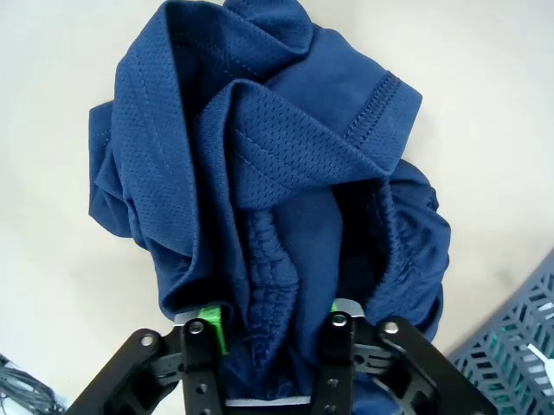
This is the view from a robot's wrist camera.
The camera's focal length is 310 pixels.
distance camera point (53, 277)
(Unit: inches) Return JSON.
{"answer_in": 7.4}
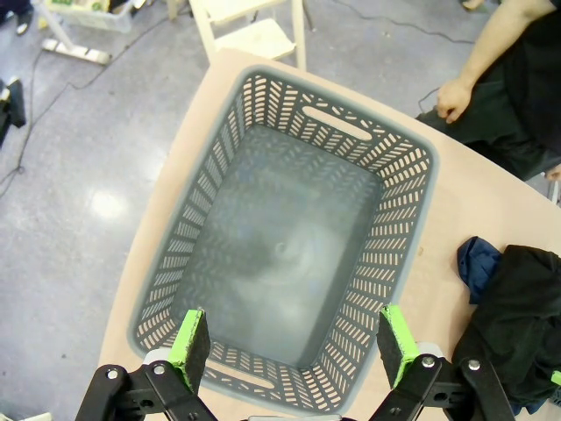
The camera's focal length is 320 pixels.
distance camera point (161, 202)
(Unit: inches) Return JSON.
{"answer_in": 15.5}
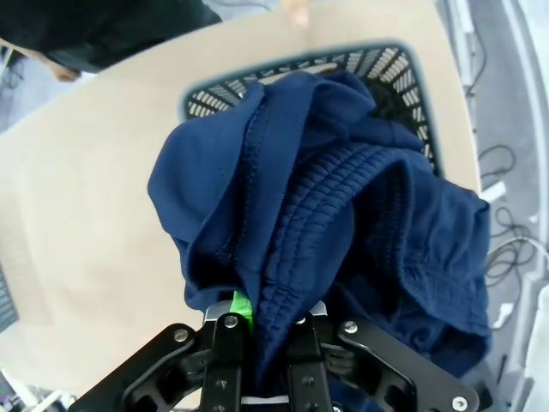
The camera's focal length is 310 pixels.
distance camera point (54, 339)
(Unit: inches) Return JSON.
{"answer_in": 20.0}
